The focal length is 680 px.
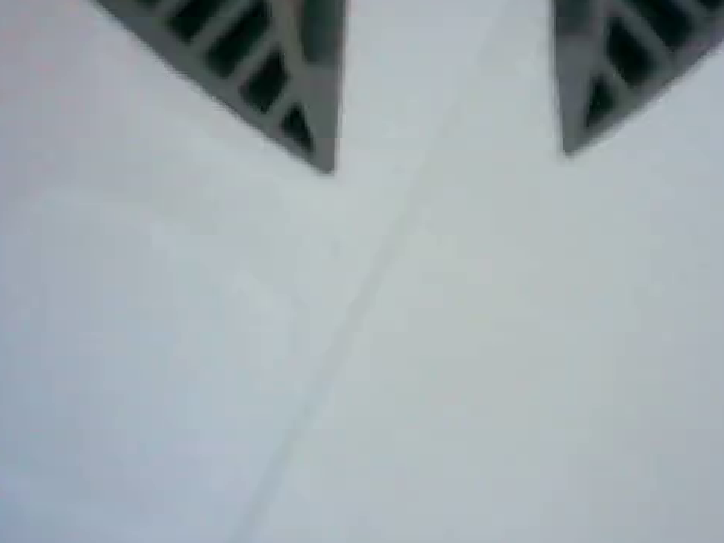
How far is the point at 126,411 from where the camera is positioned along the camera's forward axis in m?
0.248

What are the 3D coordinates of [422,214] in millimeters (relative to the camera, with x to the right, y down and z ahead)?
(23, -22, 264)

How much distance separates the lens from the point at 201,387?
0.821ft

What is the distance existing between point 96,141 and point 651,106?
21.1 centimetres

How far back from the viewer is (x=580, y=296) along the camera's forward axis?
257mm

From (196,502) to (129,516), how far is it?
2.5cm

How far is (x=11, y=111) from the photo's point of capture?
24.3cm

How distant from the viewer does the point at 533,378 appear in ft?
0.825

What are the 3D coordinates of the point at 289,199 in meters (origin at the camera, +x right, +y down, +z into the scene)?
(-0.028, -0.028, 0.264)

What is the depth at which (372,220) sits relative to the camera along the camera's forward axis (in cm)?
26.3

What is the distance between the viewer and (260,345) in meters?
0.253

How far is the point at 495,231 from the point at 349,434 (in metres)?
0.094

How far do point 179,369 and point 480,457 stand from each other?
0.373ft

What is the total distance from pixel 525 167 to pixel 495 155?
1.2 cm

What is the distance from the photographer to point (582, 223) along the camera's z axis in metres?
0.263

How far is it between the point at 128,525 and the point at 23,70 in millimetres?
167

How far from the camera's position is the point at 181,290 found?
257mm

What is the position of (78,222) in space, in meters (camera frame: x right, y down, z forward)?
(-0.108, -0.019, 0.257)
